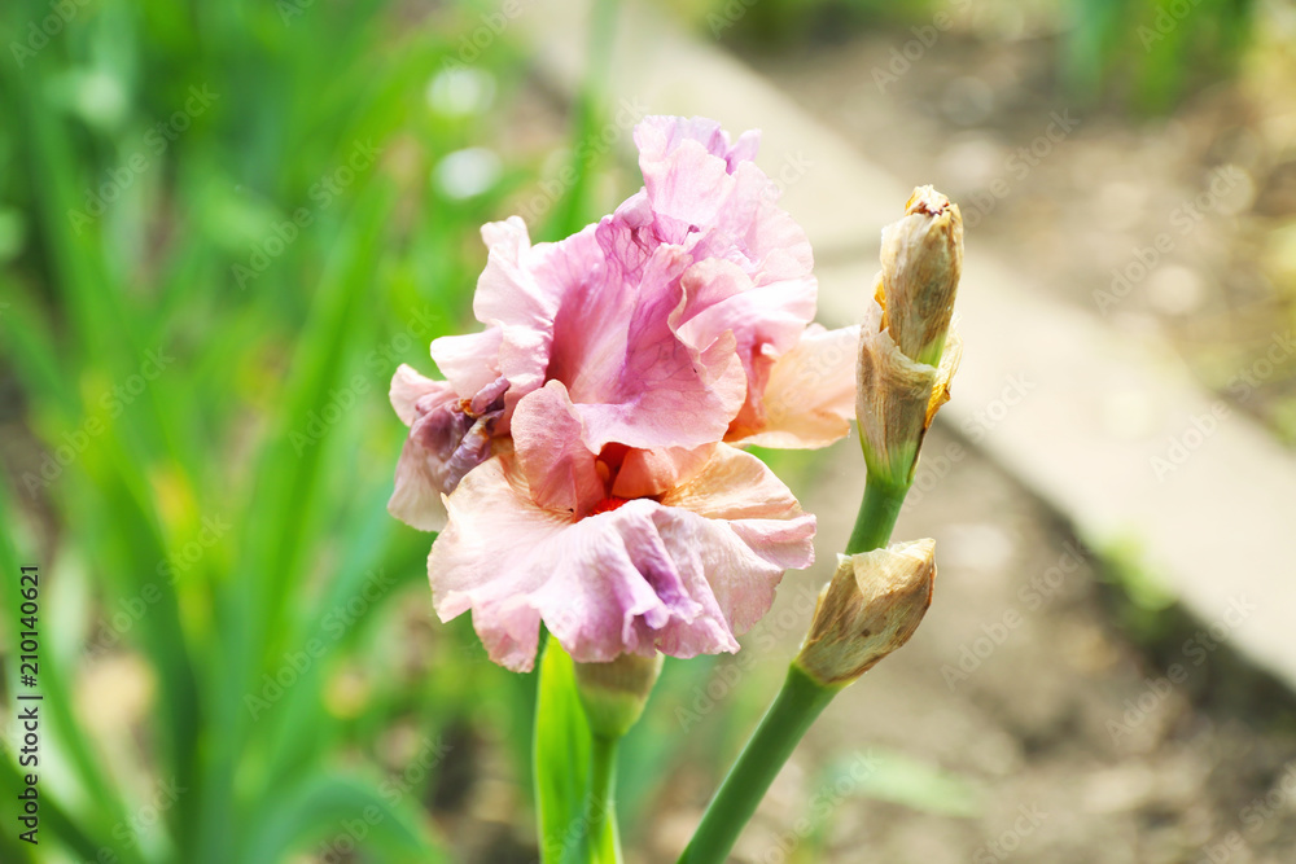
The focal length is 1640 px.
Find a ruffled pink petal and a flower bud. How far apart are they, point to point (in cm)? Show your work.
Ruffled pink petal: at (618, 565), depth ≈ 32.0 cm
Flower bud: at (910, 337), depth ≈ 33.9 cm
Difference in the image plane ≈ 7.6 cm
Depth difference = 33.9 − 32.0 = 1.9 cm
Total distance = √(difference in the image plane² + depth difference²) = √(7.6² + 1.9²) = 7.8 cm
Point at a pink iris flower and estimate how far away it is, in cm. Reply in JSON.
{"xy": [626, 416], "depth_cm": 33.8}
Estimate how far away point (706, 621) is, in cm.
32.4
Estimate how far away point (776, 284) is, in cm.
35.5
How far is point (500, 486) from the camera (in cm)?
34.5
